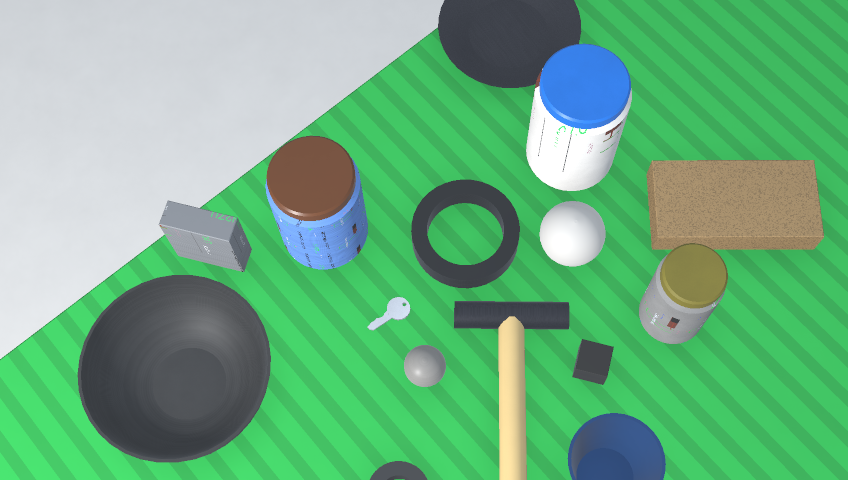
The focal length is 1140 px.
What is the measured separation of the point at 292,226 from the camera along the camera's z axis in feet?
3.397

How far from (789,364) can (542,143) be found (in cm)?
31.8

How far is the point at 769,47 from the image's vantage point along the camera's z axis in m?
1.220

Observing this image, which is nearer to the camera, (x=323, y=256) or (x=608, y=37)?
(x=323, y=256)

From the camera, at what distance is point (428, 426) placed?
3.538 ft

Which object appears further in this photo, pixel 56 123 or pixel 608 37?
pixel 56 123

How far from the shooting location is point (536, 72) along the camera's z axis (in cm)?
119.9

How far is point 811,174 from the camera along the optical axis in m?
1.127

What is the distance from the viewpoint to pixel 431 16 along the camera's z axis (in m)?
2.009

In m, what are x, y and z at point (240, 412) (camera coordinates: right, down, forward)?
(-0.171, 0.161, 1.065)

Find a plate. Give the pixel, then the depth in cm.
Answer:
(506, 37), 122.5 cm

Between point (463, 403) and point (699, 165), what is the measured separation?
0.332 metres

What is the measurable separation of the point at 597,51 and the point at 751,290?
285mm

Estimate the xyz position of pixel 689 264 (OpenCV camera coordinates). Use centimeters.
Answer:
(23.3, 2.2, 100.3)

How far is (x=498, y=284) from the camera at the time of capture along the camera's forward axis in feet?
3.702

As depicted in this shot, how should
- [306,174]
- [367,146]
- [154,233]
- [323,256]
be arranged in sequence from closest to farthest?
[306,174], [323,256], [367,146], [154,233]

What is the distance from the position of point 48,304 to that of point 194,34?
535 mm

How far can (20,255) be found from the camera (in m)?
1.859

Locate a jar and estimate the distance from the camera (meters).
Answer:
(578, 116), 1.026 meters
